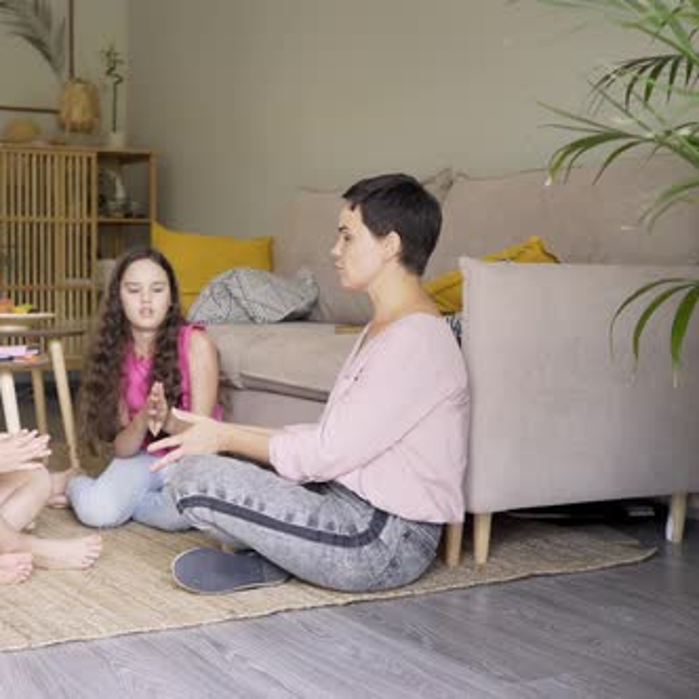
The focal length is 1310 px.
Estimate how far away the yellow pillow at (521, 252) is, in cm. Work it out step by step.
Endpoints: (432, 300), (546, 246)
Actual size ≈ 31.1 cm
Size in the image = √((546 - 432)² + (300 - 246)²) = 126 px
Distance = focal length × actual size / size in the image = 1310 × 31.1 / 126 = 323.3 cm
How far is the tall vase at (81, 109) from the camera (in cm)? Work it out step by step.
Endpoints: (79, 77), (79, 133)
Actual size ≈ 26.2 cm
Size in the image = 133 - 77 = 56 px
Distance = focal length × actual size / size in the image = 1310 × 26.2 / 56 = 612.9 cm
